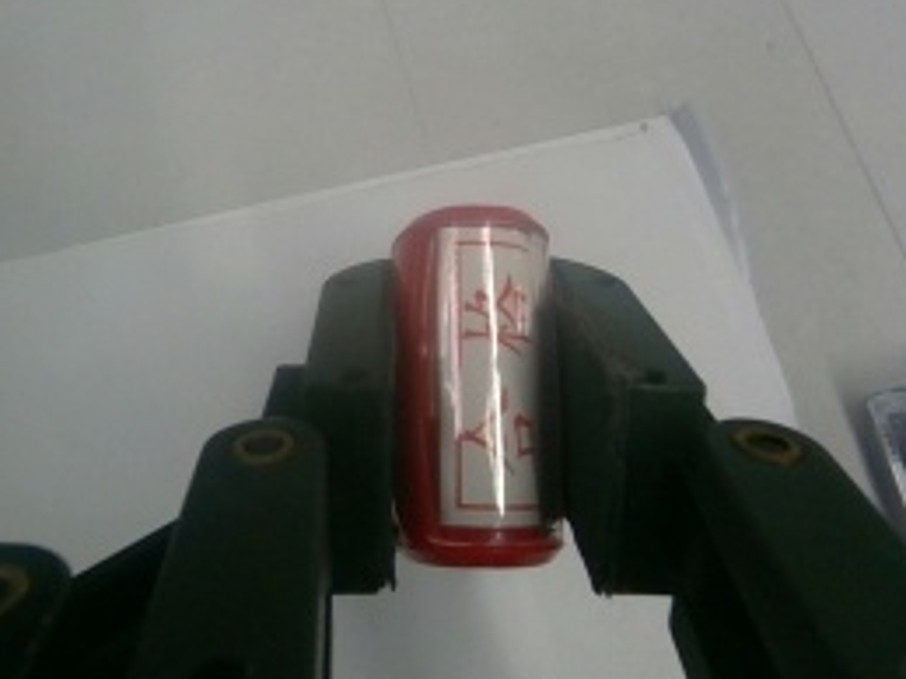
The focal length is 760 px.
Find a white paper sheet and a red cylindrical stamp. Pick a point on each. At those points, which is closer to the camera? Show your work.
White paper sheet: pixel (131, 330), depth ≈ 14.3 cm
Red cylindrical stamp: pixel (477, 519), depth ≈ 8.3 cm
Compare the depths: 8.3 < 14.3
Closer to the camera: red cylindrical stamp
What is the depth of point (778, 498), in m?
0.06
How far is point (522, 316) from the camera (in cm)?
9.1
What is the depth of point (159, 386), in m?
0.14
